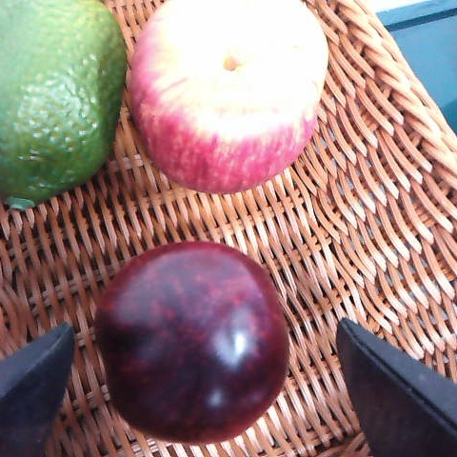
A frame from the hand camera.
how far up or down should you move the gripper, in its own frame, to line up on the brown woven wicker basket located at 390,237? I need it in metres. 0.009 meters up
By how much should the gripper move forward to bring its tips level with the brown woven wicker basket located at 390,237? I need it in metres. 0.050 meters
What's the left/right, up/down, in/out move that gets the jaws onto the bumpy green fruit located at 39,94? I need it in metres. 0.055 meters left / 0.063 meters up / 0.041 meters forward
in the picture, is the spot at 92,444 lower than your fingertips Yes
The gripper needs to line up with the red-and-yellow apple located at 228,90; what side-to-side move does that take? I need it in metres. 0.005 meters right
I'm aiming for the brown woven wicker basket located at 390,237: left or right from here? Right
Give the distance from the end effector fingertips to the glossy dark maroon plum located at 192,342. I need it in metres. 0.014 meters
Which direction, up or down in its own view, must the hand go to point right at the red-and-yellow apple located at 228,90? Up
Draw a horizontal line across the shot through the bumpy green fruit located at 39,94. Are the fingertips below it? Yes
